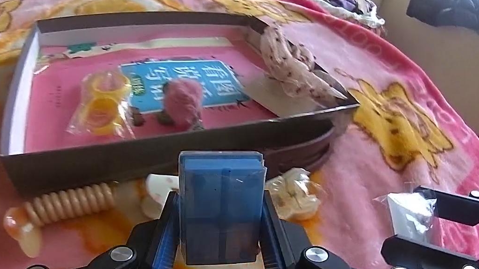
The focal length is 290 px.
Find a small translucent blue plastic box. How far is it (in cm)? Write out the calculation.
Location: (221, 187)
Opposite edges: (180, 208), (262, 208)
Size in pixels = 262 - 180 = 82 px
Actual size ≈ 2.9 cm
Depth = focal length × actual size / size in pixels = 290 × 2.9 / 82 = 10.3 cm
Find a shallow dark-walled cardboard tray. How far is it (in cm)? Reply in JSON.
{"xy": [35, 174], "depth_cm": 14.7}
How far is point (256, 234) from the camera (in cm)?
10.3
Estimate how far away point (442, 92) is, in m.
1.24
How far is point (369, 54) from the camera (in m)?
0.49
